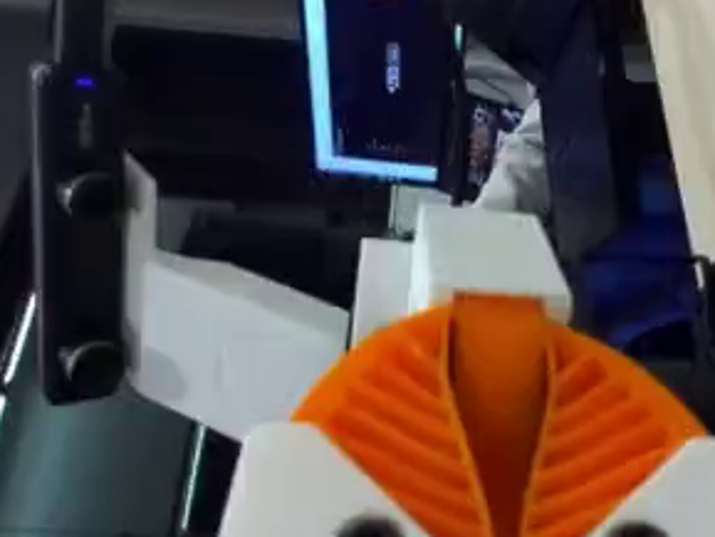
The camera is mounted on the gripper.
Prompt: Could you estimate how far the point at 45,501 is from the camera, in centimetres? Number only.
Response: 359.5

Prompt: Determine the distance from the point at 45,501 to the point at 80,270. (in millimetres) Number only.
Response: 3551

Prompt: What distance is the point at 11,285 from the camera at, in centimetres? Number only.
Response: 305.9

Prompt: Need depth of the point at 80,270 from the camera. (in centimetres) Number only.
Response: 32.9

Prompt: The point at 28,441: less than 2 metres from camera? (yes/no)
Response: no

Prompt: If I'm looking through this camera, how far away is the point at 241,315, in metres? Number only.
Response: 0.312

